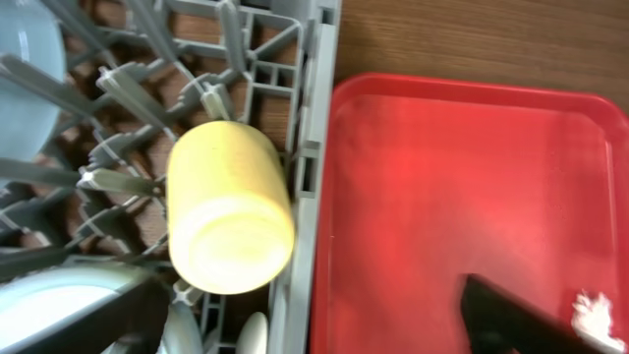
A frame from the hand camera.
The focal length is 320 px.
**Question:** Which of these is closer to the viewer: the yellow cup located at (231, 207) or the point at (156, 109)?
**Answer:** The yellow cup located at (231, 207), by the look of it.

